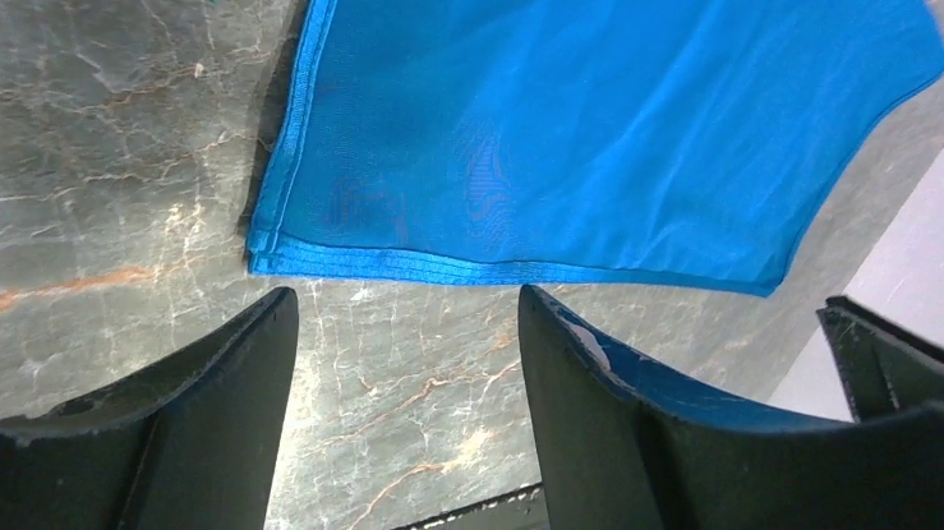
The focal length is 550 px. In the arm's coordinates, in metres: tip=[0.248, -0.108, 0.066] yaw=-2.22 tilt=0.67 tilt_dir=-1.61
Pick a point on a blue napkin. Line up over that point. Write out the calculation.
Blue napkin: at (593, 90)
Going straight down, the gripper lands at: (320, 215)
Error right in the picture ≈ 0.129 m
Error up in the picture ≈ 0.023 m
Picture right, in the arm's axes = (cos(yaw), sin(yaw)) = (cos(-2.22), sin(-2.22)) = (-0.605, -0.797)
Picture up, in the arm's axes = (-sin(yaw), cos(yaw)) = (0.797, -0.605)
Move = error right · picture right + error up · picture up = 0.129 · (-0.605, -0.797) + 0.023 · (0.797, -0.605) = (-0.060, -0.117) m
Goal = tip + move = (0.248, -0.108) + (-0.060, -0.117) = (0.188, -0.225) m
Length of the move = √((-0.060)² + (-0.117)²) = 0.131 m
Lined up before moving (within 0.02 m)? 0.131 ≥ 0.02, so no
